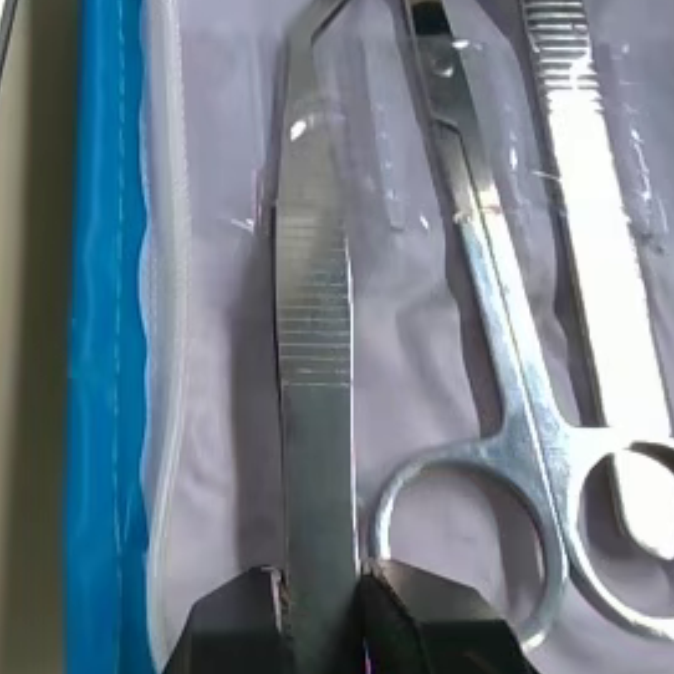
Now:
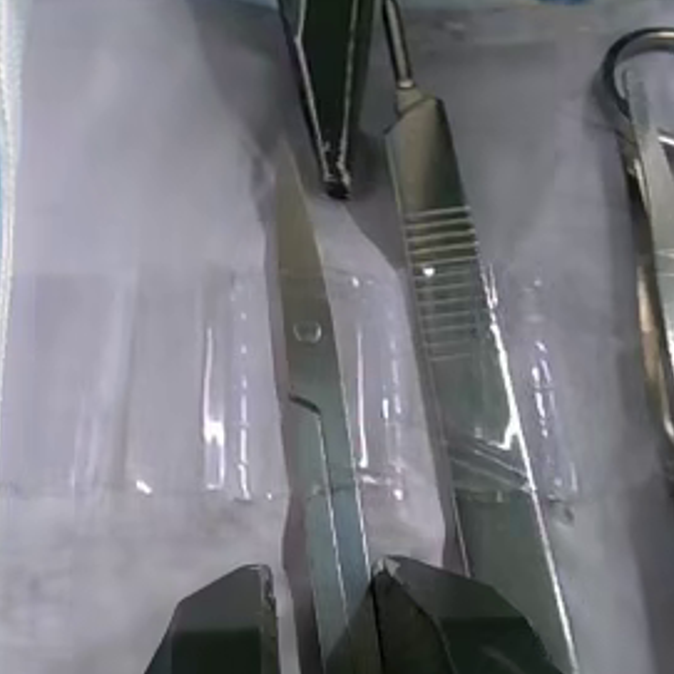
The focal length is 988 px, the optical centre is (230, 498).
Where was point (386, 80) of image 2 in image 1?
out of view
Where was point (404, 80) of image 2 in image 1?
out of view
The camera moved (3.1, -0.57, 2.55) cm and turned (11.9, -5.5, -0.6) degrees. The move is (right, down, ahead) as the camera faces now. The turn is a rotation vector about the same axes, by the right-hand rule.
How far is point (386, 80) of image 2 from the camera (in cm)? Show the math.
Match in image 1: out of view, so can't triangulate
Depth: about 13.6 cm
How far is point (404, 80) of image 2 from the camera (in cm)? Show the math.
Match in image 1: out of view, so can't triangulate
Depth: about 13.5 cm
